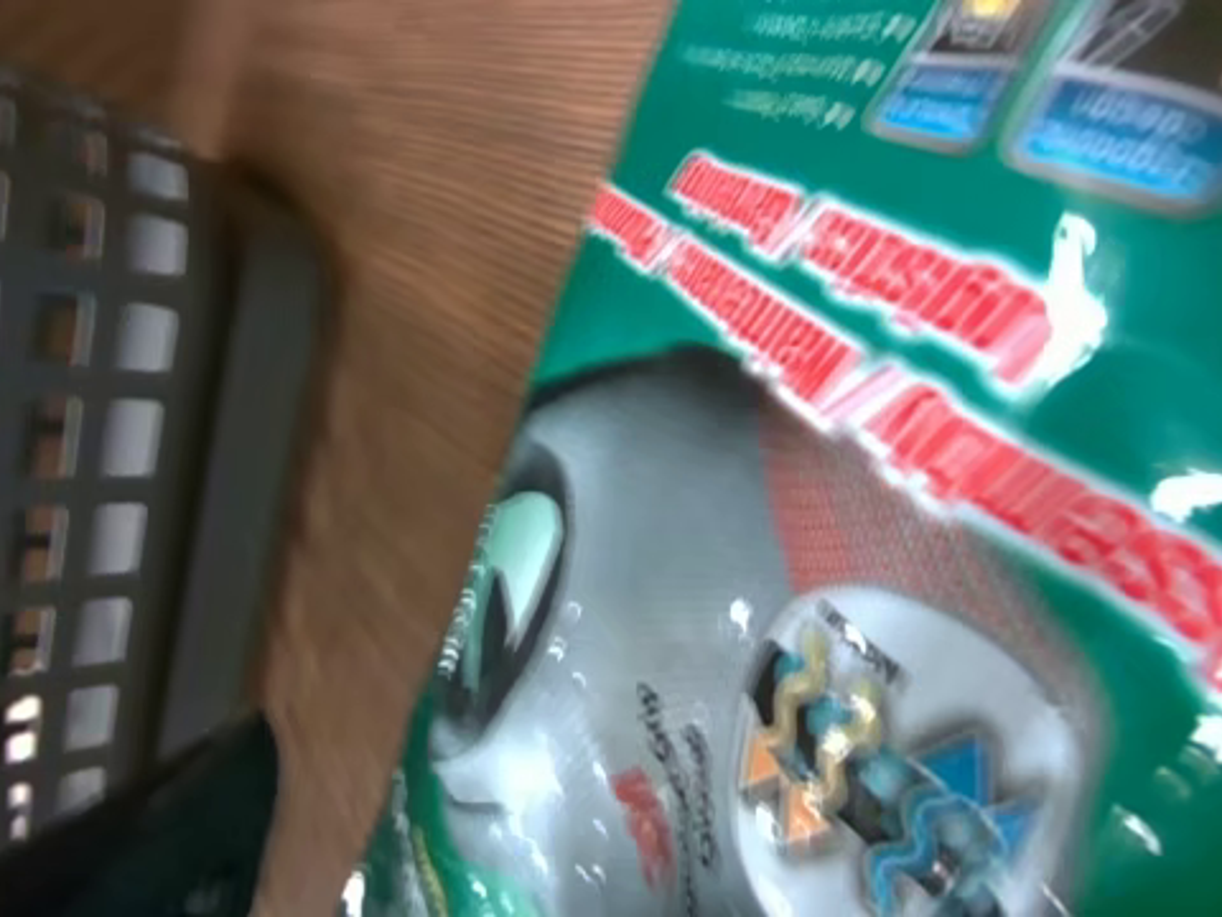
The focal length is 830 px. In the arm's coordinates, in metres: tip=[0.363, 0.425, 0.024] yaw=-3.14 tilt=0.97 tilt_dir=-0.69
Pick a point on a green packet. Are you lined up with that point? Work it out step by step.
Green packet: at (871, 538)
Where the gripper would land if lowered straight down: (627, 758)
Gap right in the image ≈ 0.034 m
Gap up in the image ≈ 0.024 m
Image right, in the arm's axes = (cos(yaw), sin(yaw)) = (cos(-3.14), sin(-3.14)) = (-1.000, -0.002)
Image up, in the arm's axes = (-sin(yaw), cos(yaw)) = (0.002, -1.000)
Move = gap right × image right + gap up × image up = 0.034 × (-1.000, -0.002) + 0.024 × (0.002, -1.000) = (-0.034, -0.024) m
Target = tip + move = (0.363, 0.425) + (-0.034, -0.024) = (0.329, 0.401) m
Length of the move = √((-0.034)² + (-0.024)²) = 0.042 m
Lined up (within 0.02 m)? 0.042 ≥ 0.02, so no
